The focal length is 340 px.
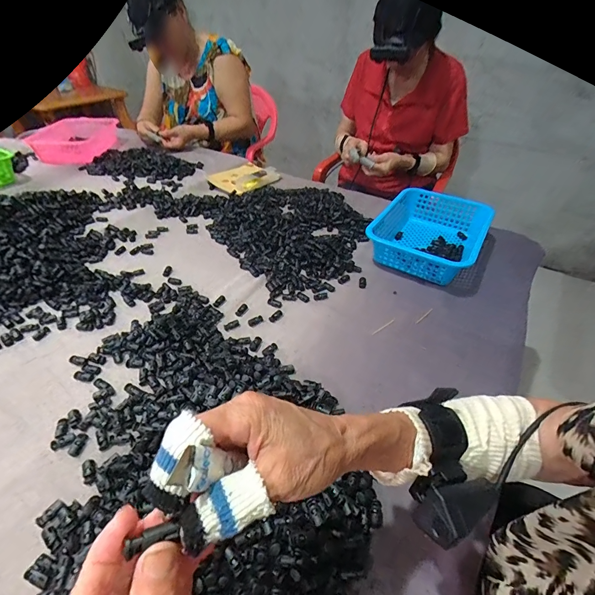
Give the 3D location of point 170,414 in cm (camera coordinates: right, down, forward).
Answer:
(-16.8, 15.4, 44.2)

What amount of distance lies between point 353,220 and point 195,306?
0.459 m

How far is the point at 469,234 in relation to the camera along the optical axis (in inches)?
32.65

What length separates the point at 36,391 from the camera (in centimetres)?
49.5

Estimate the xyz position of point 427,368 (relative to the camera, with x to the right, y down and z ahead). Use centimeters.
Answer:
(21.2, 11.6, 54.9)

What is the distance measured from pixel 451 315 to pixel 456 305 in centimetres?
3.7

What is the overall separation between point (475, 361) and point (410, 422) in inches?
15.46

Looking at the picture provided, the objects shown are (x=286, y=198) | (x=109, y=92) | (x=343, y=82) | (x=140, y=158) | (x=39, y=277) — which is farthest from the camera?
(x=109, y=92)

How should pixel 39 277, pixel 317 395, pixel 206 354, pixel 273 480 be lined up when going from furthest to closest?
pixel 39 277
pixel 206 354
pixel 317 395
pixel 273 480

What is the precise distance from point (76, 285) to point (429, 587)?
2.389ft

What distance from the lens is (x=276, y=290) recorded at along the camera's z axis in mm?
675

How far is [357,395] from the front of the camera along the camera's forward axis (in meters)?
0.508

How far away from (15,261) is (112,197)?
0.344 metres

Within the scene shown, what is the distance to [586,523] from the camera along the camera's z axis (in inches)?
9.90

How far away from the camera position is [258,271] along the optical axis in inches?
28.17

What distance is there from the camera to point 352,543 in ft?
1.152

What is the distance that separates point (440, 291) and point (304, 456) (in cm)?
59.3

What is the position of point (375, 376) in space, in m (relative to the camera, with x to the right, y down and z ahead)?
(0.124, 0.125, 0.532)

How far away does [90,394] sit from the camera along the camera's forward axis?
495mm

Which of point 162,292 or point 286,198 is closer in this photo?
point 162,292

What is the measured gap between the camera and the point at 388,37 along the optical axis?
33.31 inches

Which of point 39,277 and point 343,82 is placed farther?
point 343,82
